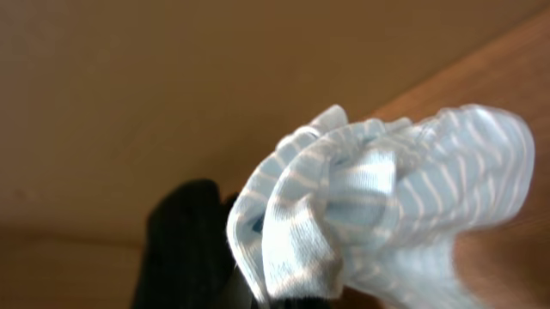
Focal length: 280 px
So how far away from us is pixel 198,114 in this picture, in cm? That's 30.5 centimetres.
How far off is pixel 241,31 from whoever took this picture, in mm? The depth is 226 millimetres.
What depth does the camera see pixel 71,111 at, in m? Looks like 0.270 metres.
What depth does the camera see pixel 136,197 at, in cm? Approximately 44.9 centimetres.
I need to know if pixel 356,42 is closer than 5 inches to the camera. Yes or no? no
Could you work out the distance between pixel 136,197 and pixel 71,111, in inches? The distance is about 8.4 inches.
